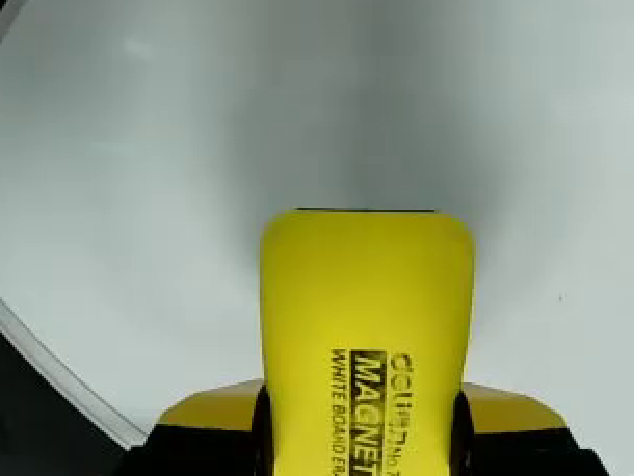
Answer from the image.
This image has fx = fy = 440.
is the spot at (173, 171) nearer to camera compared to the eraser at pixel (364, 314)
nope
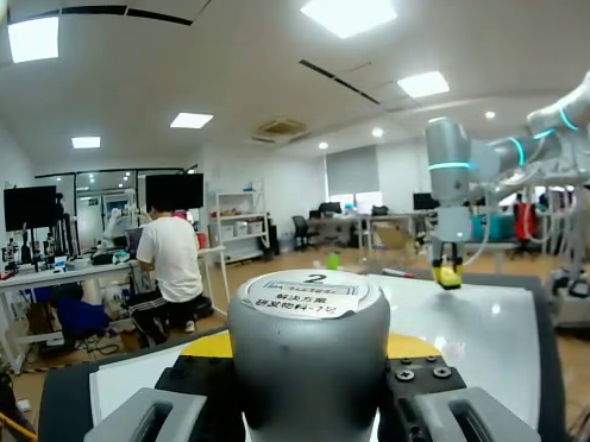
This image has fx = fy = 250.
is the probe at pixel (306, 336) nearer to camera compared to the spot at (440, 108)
yep
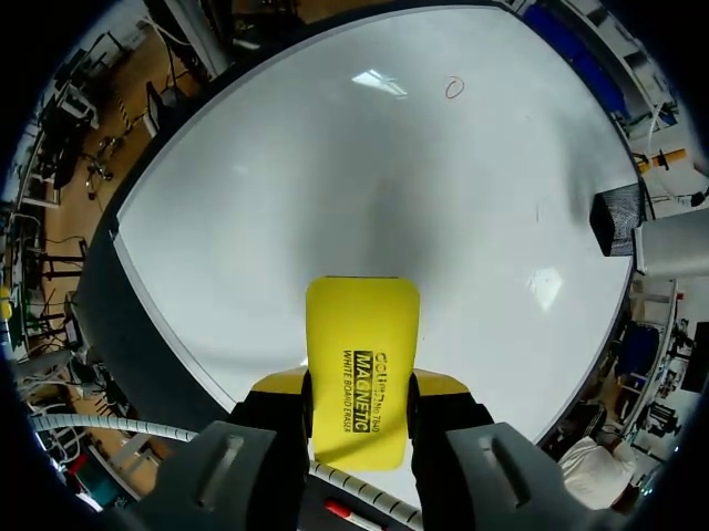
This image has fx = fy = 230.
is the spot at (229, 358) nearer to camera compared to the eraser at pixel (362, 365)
nope
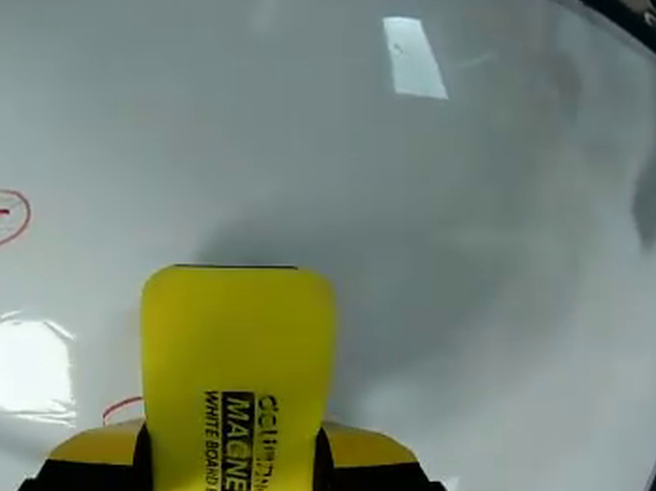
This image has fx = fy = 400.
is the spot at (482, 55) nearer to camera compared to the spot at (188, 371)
nope
